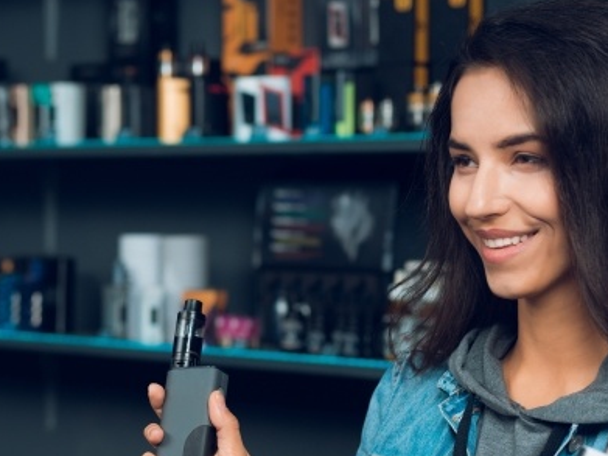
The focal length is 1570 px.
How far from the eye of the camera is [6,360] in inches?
164

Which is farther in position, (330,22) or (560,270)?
(330,22)

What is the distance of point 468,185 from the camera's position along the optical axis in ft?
6.18

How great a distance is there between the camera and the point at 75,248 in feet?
13.2

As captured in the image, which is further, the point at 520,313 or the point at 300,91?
the point at 300,91

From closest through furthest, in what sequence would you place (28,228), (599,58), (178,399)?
(178,399)
(599,58)
(28,228)

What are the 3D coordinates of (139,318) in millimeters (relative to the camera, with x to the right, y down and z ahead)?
(-375, 205, 3554)

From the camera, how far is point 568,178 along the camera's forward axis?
1813mm

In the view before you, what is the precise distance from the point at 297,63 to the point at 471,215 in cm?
154

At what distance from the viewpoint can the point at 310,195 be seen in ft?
11.1

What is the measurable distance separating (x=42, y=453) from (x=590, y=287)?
2598 millimetres

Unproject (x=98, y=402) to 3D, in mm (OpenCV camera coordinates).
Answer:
(-526, 446, 3989)

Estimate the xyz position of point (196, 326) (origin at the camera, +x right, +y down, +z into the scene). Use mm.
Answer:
(-104, 95, 1515)

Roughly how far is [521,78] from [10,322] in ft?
7.14

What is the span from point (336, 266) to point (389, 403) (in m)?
1.32

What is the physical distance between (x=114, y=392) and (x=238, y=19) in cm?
104

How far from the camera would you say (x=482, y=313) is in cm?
201

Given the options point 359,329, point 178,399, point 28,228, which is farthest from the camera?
point 28,228

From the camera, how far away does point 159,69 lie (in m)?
3.65

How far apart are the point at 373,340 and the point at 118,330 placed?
70cm

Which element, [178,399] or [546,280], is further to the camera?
[546,280]

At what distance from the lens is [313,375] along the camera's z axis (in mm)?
3626

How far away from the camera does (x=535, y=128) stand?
1824 millimetres
